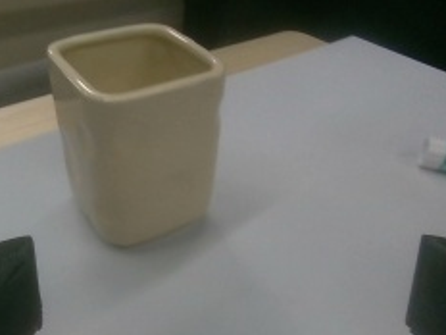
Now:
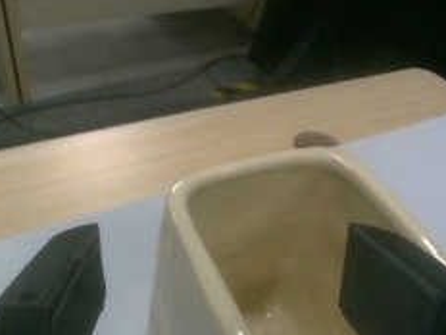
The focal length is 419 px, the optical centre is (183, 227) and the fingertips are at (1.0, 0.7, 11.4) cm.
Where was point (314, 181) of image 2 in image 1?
[150, 48]
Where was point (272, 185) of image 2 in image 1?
[123, 52]
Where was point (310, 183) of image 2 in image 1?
[148, 50]
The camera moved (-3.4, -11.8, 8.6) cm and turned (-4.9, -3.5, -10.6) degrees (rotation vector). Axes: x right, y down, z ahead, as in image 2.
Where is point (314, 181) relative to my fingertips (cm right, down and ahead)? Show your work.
Same point in image 1: (150, 48)
Lens distortion: small
Corrected for the turn = (150, 48) rotated by (4.9, 3.5, 10.6) degrees = (213, 3)
Disparity in y = 3 - 181 = -178 px
Pixels from centre = 3 - 227 = -224 px
Depth = (focal length * move down - pixels from centre * move ahead) / disparity = (419 * (-11.8) - (-224) * 8.6) / (-178) = (-4944.2 - (-1926.4)) / (-178) = -3017.8 / (-178) = 17.0 cm
Right of the camera = (x - centre x) * depth / focal length = (314 - 183) * 17.0 / 419 = 5.3 cm
Down from the camera = (y - centre y) * depth / focal length = (181 - 227) * 17.0 / 419 = -1.9 cm
Offset = (right, down, depth) - fingertips = (5.3, -1.9, 17.0) - (1.0, 0.7, 11.4) = (4.3, -2.6, 5.6) cm
If I closed now, would that point be between the fingertips? no
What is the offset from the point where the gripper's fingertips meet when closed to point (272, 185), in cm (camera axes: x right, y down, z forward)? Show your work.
Same point in image 1: (123, 52)
Lens distortion: small
Corrected for the turn = (123, 52) rotated by (4.9, 3.5, 10.6) degrees = (185, 3)
Disparity in y = 3 - 185 = -182 px
Pixels from centre = 3 - 227 = -224 px
Depth = (focal length * move down - pixels from centre * move ahead) / disparity = (419 * (-11.8) - (-224) * 8.6) / (-182) = (-4944.2 - (-1926.4)) / (-182) = -3017.8 / (-182) = 16.6 cm
Right of the camera = (x - centre x) * depth / focal length = (272 - 183) * 16.6 / 419 = 3.5 cm
Down from the camera = (y - centre y) * depth / focal length = (185 - 227) * 16.6 / 419 = -1.7 cm
Offset = (right, down, depth) - fingertips = (3.5, -1.7, 16.6) - (1.0, 0.7, 11.4) = (2.5, -2.4, 5.2) cm
If I closed now, would that point be between the fingertips? no
